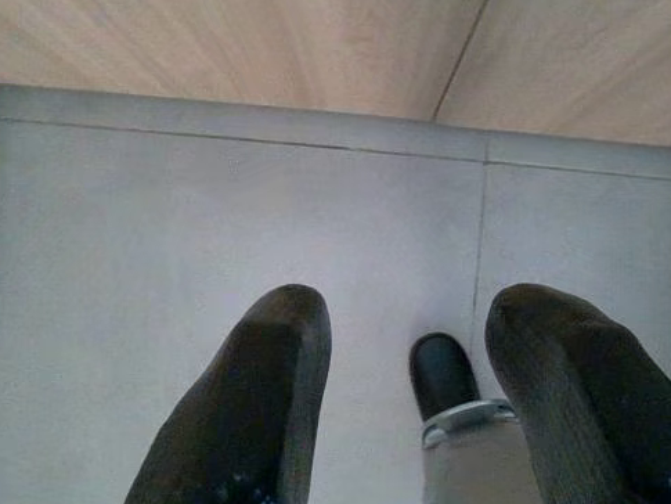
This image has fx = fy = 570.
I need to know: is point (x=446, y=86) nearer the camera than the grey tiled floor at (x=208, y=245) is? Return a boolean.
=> true
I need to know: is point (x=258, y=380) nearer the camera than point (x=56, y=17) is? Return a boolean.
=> true
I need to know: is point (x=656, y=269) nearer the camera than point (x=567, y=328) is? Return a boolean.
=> false
